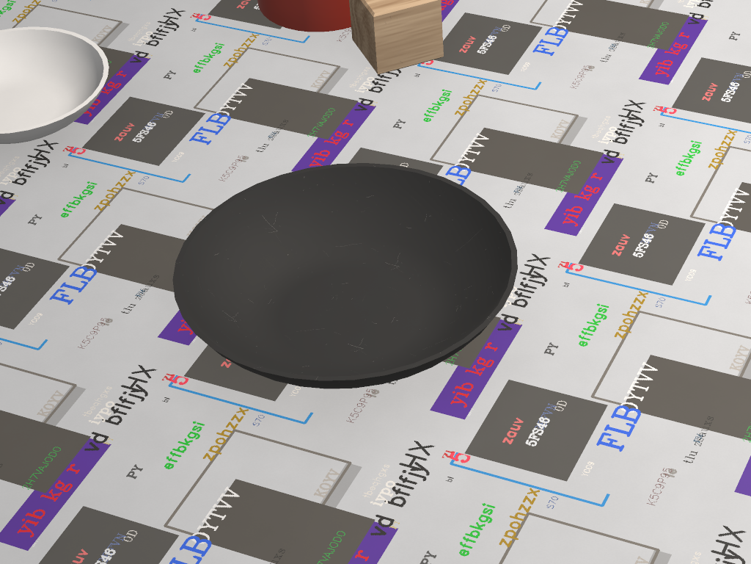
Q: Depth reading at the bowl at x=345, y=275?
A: It's 1076 millimeters away.
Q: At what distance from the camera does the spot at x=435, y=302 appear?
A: The camera is 1054 millimeters from the spot at x=435, y=302.
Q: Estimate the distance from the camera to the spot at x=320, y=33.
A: That's 1268 millimeters.
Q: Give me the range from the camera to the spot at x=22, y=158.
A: It's 1183 millimeters away.
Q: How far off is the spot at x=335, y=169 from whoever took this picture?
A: Maybe 1095 millimeters.
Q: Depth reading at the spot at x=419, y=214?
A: It's 1085 millimeters away.
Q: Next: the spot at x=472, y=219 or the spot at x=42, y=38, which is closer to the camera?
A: The closer one is the spot at x=472, y=219.
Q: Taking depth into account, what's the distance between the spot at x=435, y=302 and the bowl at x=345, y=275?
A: Close to 53 millimeters.
